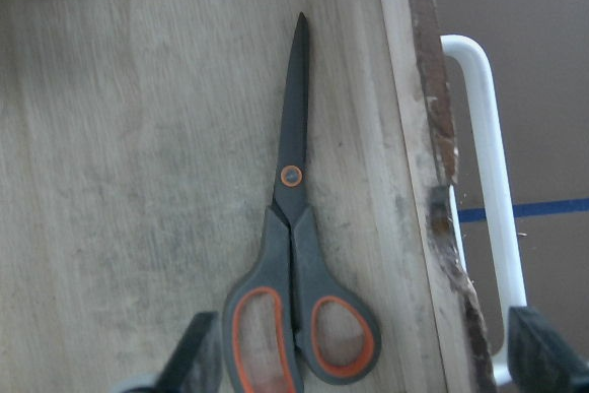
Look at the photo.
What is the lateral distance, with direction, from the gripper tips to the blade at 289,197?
Left 1.2 inches.
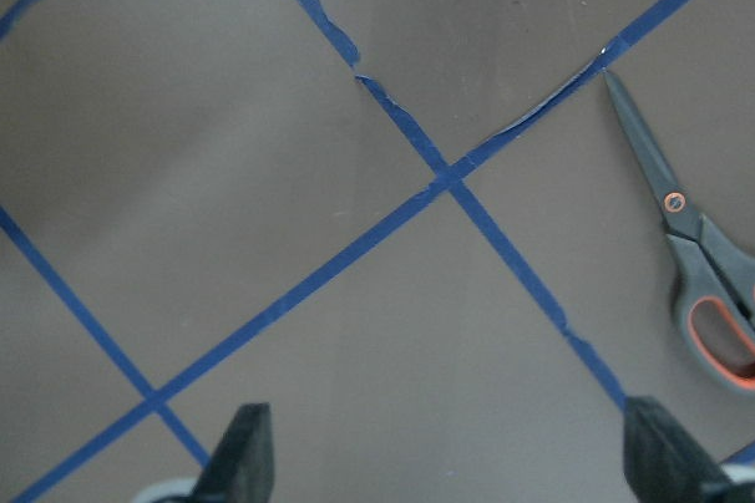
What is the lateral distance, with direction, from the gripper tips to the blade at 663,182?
Right 5.2 inches.
